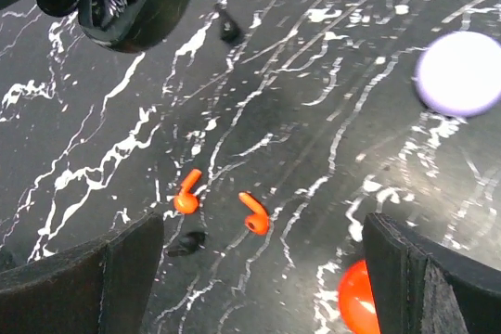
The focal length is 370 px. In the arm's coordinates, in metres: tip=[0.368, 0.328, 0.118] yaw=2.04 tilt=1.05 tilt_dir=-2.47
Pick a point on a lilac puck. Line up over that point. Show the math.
Lilac puck: at (464, 71)
Going straight down, the gripper lands at: (316, 222)
Error right in the image: about 0.092 m
Error up in the image: about 0.084 m
Image right, in the arm's axes = (cos(yaw), sin(yaw)) = (cos(2.04), sin(2.04)) = (-0.452, 0.892)
Image up, in the arm's axes = (-sin(yaw), cos(yaw)) = (-0.892, -0.452)
Move = error right * image right + error up * image up = 0.092 * (-0.452, 0.892) + 0.084 * (-0.892, -0.452) = (-0.117, 0.044) m
Goal = tip + move = (0.368, 0.328) + (-0.117, 0.044) = (0.251, 0.372) m
Length of the move = sqrt((-0.117)^2 + 0.044^2) = 0.125 m
Lined up already (within 0.02 m)? 0.125 >= 0.02, so no
